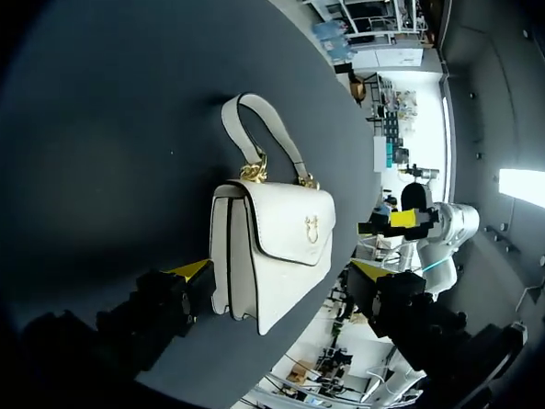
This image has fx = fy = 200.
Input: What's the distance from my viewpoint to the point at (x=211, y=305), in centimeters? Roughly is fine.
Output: About 18 centimeters.
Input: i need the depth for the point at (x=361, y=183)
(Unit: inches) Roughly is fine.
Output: Somewhere near 34 inches.
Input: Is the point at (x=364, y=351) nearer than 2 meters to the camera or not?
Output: no
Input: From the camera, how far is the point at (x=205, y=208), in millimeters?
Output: 170 millimeters.
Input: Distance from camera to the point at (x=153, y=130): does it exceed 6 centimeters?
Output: yes
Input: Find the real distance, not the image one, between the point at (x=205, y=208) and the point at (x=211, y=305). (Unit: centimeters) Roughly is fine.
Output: Best guess: 10 centimeters.
